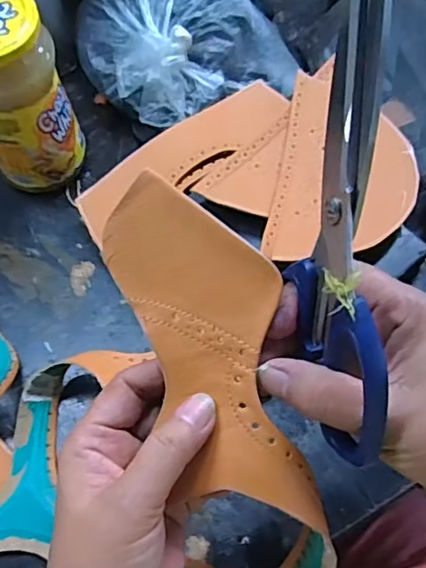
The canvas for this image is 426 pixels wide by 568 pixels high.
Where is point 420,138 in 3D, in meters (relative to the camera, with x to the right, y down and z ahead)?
(0.170, -0.115, 0.472)

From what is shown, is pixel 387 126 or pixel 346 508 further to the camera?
pixel 387 126

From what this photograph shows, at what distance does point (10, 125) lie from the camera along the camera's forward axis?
432 mm

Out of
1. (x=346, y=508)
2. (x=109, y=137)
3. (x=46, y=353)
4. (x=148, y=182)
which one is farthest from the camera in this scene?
(x=109, y=137)

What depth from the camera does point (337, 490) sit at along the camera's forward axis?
0.36 m

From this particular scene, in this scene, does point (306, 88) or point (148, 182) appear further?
point (306, 88)

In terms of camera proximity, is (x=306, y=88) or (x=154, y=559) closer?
(x=154, y=559)

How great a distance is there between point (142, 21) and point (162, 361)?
35.1 cm

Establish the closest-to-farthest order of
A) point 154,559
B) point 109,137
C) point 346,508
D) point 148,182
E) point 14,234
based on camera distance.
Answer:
1. point 154,559
2. point 148,182
3. point 346,508
4. point 14,234
5. point 109,137

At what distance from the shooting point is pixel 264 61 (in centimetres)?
50.9

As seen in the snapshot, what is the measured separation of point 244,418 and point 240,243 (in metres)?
0.08

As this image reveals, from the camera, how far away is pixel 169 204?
24.6 cm

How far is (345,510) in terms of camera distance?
1.176 feet

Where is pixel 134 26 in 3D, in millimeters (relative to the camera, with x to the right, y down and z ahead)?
(-64, -206, 499)

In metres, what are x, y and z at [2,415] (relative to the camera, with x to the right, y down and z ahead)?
(-0.157, 0.100, 0.399)

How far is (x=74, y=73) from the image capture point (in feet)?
1.84

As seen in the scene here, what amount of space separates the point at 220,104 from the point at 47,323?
0.23 metres

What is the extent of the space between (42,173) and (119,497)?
0.33 m

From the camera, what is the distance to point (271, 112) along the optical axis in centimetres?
48.5

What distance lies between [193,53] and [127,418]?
13.63 inches

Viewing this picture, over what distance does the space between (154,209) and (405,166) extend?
0.924 feet

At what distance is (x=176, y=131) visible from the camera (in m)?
0.48

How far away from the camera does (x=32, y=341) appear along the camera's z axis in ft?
1.42
